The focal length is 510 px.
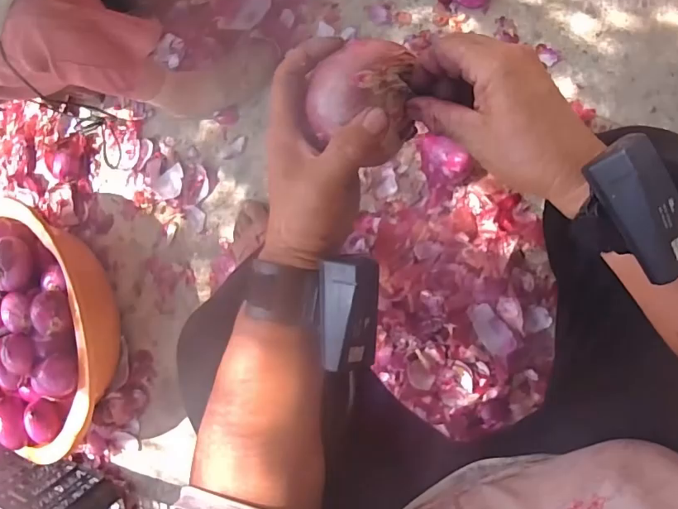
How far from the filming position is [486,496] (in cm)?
30.3

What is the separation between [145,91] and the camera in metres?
0.726

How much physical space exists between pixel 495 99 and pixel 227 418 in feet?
0.840

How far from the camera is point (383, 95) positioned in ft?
0.961

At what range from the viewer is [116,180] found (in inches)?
37.67

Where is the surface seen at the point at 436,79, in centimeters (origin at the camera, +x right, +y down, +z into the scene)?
(5.8, -11.2, 30.6)

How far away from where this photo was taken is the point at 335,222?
0.309m

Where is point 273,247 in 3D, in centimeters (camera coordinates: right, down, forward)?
(-4.1, -0.4, 31.8)

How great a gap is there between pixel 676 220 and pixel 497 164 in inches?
4.10

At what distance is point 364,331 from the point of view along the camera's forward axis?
0.981 feet

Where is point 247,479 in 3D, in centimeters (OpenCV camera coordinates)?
(-6.6, 14.6, 31.2)

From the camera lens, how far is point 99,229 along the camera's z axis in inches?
38.96

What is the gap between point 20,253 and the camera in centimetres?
79.0

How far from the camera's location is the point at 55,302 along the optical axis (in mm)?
751

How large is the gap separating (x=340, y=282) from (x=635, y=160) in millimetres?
171
